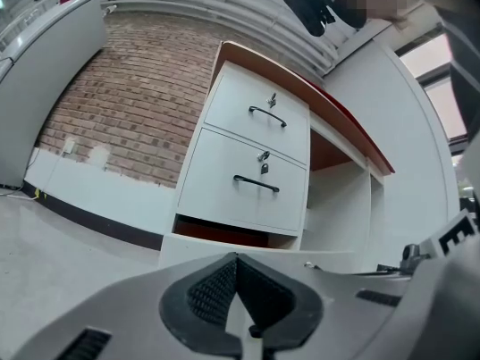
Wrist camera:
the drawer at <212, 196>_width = 0.181m
